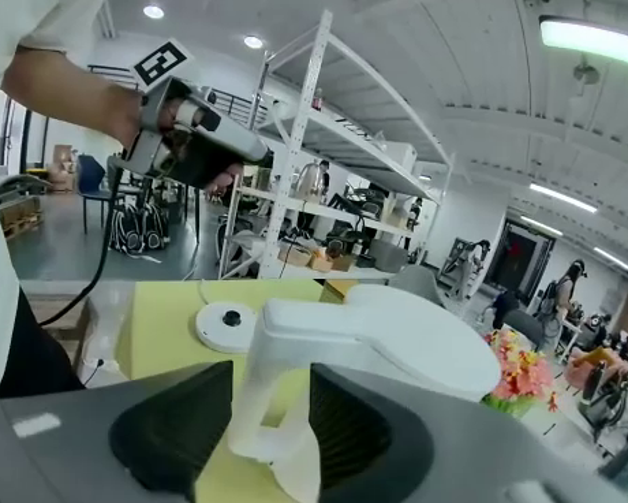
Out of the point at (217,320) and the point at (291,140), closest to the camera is the point at (217,320).
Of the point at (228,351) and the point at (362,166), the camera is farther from the point at (362,166).
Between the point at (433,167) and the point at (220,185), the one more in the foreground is the point at (220,185).
